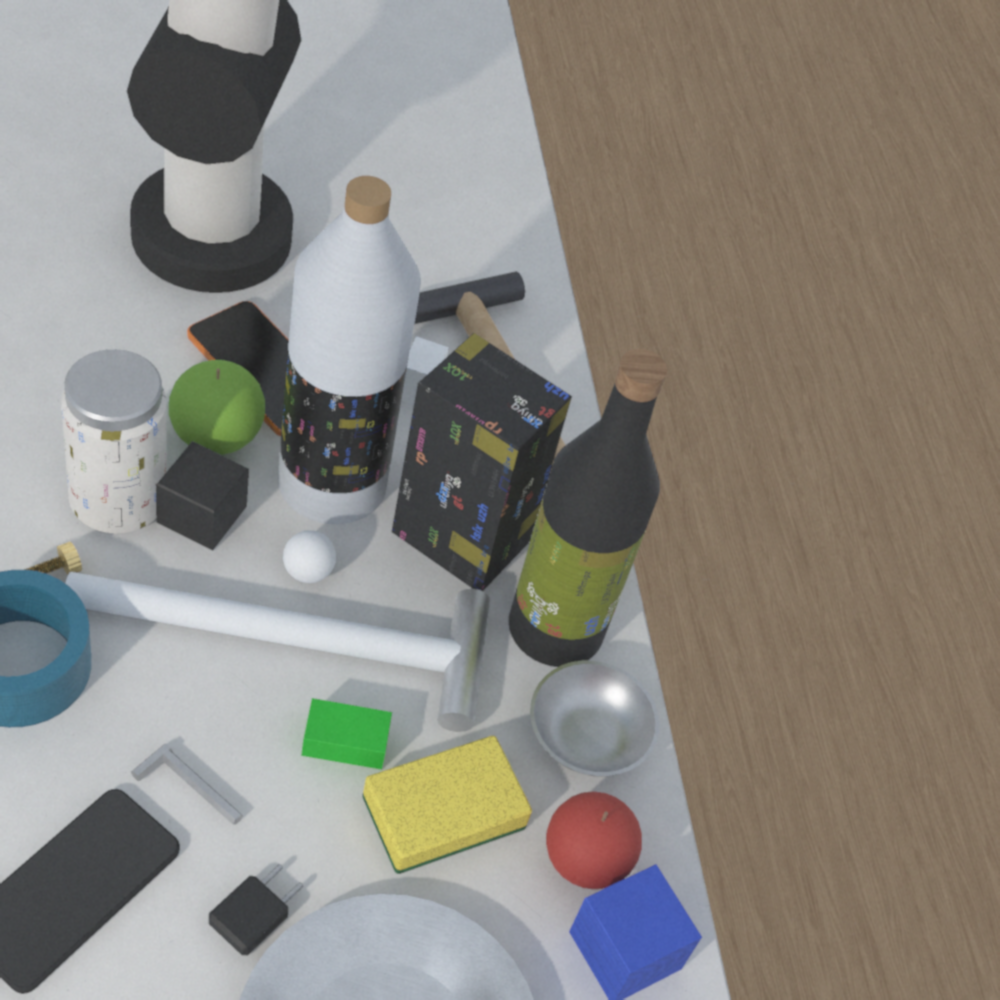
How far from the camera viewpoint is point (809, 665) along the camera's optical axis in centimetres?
238.1

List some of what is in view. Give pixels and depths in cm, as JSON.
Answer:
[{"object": "hammer", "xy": [318, 633], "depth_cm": 121.2}, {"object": "jar", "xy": [114, 439], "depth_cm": 117.1}]

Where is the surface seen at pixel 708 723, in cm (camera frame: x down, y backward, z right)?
(31.1, -229.4, 29.0)

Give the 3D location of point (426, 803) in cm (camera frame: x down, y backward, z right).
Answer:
(20.9, -113.6, -5.1)

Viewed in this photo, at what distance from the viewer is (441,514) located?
4.096 ft

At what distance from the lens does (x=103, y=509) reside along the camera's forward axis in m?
1.24

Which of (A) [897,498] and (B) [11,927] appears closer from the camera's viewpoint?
(B) [11,927]

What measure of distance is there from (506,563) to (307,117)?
1.796ft

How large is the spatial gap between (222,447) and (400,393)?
6.48 inches

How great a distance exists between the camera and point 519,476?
1.19 metres

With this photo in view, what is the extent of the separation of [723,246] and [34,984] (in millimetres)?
2121

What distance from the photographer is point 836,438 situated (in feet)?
8.73

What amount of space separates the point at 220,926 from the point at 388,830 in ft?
0.42

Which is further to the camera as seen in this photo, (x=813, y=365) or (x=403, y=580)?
(x=813, y=365)

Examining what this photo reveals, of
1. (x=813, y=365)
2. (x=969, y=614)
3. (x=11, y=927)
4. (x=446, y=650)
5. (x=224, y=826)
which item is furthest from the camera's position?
(x=813, y=365)

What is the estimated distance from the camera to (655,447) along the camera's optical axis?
2.59 meters

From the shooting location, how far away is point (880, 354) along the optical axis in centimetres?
279.7

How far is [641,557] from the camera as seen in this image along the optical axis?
8.047 ft
